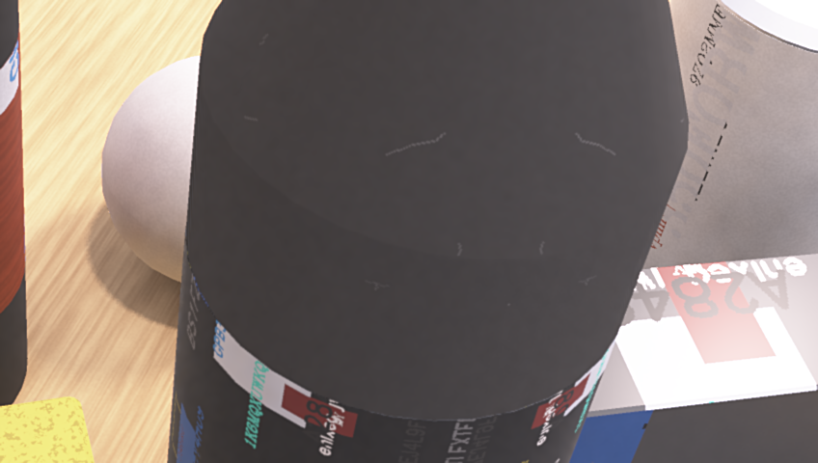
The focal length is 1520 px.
In this image, the depth of the point at (621, 442) is roughly twelve inches.
In this image, the depth of the point at (778, 457) is roughly thirteen inches.
In this image, the depth of the point at (690, 33) is roughly seventeen inches.
